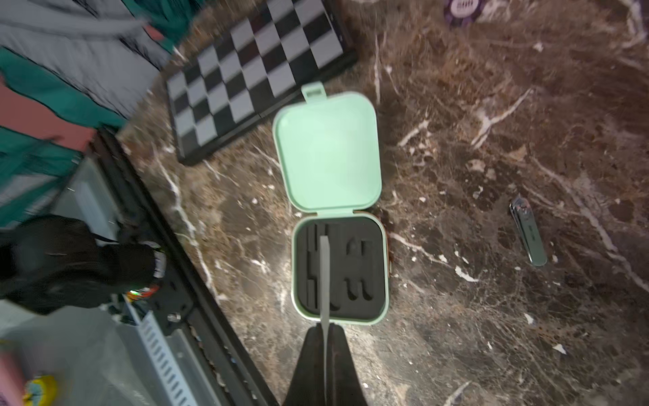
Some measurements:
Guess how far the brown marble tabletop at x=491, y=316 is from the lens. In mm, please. 212
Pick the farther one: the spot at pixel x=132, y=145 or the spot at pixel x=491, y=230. spot at pixel x=132, y=145
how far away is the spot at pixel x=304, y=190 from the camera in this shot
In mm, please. 250
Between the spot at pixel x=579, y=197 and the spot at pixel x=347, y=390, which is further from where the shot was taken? spot at pixel x=579, y=197
